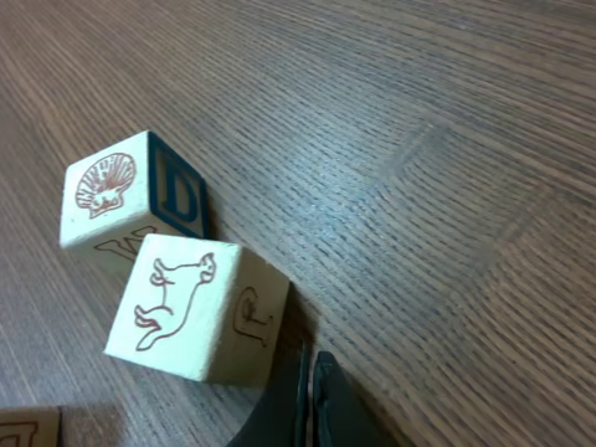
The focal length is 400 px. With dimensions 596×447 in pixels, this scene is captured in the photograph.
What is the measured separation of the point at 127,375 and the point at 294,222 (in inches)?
2.73

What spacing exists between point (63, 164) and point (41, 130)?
33 millimetres

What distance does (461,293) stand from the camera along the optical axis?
0.323 ft

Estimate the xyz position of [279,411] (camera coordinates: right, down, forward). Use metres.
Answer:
(-0.003, 0.030, 0.065)

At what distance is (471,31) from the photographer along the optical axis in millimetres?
128

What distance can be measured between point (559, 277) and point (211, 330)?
8.0cm

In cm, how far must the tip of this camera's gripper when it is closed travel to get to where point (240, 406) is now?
2.6

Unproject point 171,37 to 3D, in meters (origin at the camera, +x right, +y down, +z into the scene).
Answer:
(-0.058, -0.086, 0.186)

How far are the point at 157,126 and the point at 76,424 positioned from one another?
0.109 metres

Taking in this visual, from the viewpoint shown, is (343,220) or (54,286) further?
(54,286)

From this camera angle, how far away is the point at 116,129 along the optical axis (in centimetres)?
17.4

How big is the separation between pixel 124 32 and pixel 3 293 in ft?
0.436

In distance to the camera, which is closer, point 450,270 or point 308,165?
point 450,270

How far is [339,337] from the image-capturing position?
0.105m

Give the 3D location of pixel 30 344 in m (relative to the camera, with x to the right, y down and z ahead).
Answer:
(-0.094, 0.043, 0.144)

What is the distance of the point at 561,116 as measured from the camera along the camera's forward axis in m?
0.106

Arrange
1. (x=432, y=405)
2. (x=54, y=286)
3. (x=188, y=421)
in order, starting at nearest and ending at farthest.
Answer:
(x=432, y=405), (x=188, y=421), (x=54, y=286)

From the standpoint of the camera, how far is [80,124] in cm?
18.5

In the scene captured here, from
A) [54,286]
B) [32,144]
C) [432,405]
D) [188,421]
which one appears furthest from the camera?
[32,144]

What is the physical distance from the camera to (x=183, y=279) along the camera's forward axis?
0.093m

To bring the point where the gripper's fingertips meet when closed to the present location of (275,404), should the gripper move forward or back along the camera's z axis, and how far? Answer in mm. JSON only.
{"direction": "back", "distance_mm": 28}

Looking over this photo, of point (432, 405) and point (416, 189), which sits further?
point (416, 189)

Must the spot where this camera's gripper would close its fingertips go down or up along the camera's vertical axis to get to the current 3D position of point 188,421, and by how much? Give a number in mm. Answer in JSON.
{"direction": "down", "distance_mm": 20}

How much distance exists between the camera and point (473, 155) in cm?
11.1

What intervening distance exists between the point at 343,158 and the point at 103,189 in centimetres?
7.1

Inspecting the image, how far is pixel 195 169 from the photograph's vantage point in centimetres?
14.0

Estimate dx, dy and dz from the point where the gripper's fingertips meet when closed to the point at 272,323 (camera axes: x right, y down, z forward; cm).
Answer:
(-0.9, -0.8, 1.2)
